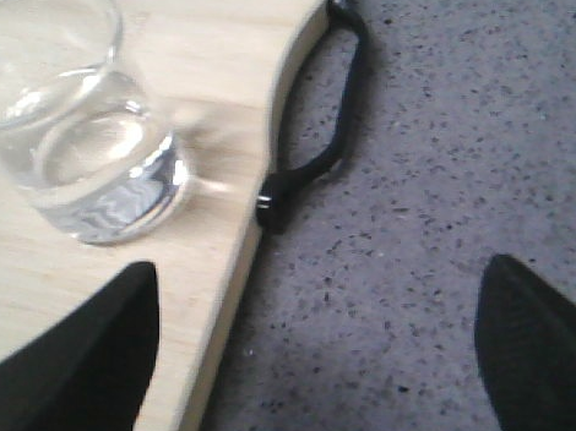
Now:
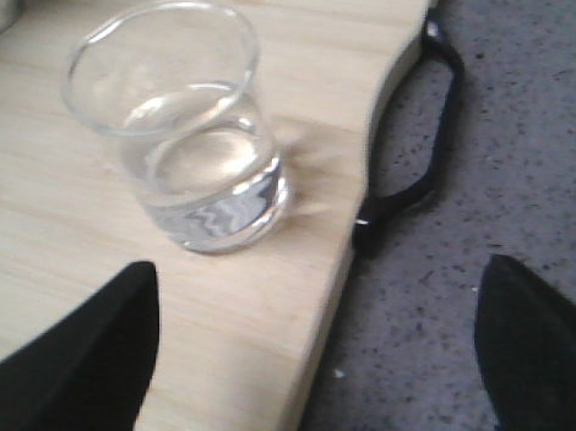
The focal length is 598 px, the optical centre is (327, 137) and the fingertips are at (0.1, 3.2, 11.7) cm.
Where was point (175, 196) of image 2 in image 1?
[65, 187]
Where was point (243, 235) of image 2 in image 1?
[142, 222]
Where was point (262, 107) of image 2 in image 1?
[146, 86]
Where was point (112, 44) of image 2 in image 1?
out of view
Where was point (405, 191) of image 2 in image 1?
[310, 164]
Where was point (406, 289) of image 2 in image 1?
[314, 261]
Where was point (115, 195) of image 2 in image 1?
[6, 192]
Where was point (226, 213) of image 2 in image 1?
[121, 201]
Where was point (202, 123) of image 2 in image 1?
[72, 106]
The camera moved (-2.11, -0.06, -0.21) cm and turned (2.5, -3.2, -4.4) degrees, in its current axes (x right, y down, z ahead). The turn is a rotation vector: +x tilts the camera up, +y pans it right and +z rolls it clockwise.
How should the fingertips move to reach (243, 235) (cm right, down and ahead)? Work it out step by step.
Same point in image 1: (142, 222)
Lens distortion: small
Without the rotation = (142, 222) rotated by (-2.5, 3.2, 4.4) degrees = (170, 234)
Parallax in x = 170 - 243 = -73 px
Pixels from centre = 170 - 327 = -157 px
Depth = (focal length * move right - pixels from centre * move ahead) / parallax = (598 * (-2.11) - (-157) * (-0.21)) / (-73) = (-1261.78 - 32.97) / (-73) = -1294.75 / (-73) = 17.7 cm
Right of the camera = (x - centre x) * depth / focal length = (243 - 327) * 17.7 / 598 = -2.5 cm
Down from the camera = (y - centre y) * depth / focal length = (235 - 137) * 17.7 / 598 = 2.9 cm
Offset = (right, down, depth) - fingertips = (-2.5, 2.9, 17.7) - (0.1, 3.2, 11.7) = (-2.6, -0.3, 6.0) cm
Between the fingers? no
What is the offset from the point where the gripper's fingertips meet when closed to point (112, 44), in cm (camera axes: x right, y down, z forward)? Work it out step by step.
Same point in image 1: out of view, so can't triangulate
Depth ≈ 16.4 cm
Right of the camera = (x - centre x) * depth / focal length = (112 - 327) * 16.4 / 598 = -5.9 cm
Down from the camera = (y - centre y) * depth / focal length = (44 - 137) * 16.4 / 598 = -2.6 cm
Offset = (right, down, depth) - fingertips = (-5.9, -2.6, 16.4) - (0.1, 3.2, 11.7) = (-6.0, -5.8, 4.7) cm
Between the fingers? no
